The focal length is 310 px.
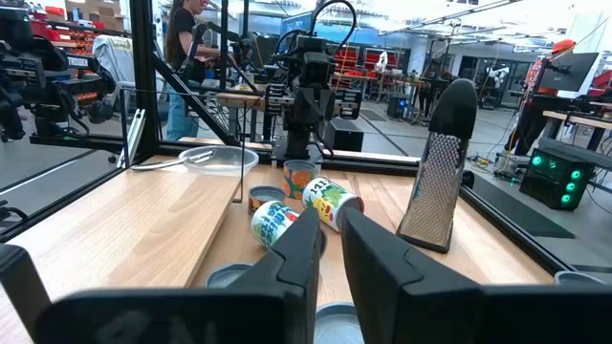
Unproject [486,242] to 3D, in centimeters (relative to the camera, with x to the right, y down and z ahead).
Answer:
(29.4, 11.4, 50.1)

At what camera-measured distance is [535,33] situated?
4.262 m

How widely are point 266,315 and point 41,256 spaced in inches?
14.33

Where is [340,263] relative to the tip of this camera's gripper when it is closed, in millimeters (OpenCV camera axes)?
(37, 102, 301)

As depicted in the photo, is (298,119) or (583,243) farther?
(583,243)

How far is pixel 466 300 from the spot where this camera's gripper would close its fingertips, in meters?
0.070

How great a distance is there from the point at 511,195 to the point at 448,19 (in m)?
2.897

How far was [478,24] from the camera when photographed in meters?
4.429

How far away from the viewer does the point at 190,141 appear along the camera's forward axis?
2.697 feet

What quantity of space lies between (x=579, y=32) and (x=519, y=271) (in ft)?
16.018

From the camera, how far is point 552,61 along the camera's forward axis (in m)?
3.257

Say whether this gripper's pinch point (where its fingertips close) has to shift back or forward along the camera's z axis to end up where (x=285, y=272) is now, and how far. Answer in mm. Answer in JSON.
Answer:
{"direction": "back", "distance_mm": 48}

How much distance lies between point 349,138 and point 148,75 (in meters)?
1.686

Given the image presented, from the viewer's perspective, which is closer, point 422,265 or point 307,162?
point 422,265

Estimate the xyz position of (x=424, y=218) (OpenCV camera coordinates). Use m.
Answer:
(0.190, 0.073, 0.494)

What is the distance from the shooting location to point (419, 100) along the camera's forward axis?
4670mm

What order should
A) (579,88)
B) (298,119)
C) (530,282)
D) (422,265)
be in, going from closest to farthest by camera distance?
(422,265) → (530,282) → (298,119) → (579,88)

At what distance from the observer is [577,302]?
0.034 metres

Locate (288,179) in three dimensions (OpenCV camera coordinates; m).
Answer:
(-0.032, 0.013, 0.588)

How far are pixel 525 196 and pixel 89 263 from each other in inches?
141.39

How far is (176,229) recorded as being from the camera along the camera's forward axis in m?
0.360

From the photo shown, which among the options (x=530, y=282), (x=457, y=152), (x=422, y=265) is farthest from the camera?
(x=457, y=152)

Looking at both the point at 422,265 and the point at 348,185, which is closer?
the point at 422,265

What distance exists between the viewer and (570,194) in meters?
2.741

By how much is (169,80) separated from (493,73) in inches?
196.47

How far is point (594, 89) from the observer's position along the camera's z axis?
3130 millimetres

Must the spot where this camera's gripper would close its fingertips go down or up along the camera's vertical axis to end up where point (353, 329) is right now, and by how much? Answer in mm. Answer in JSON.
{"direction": "down", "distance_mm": 123}
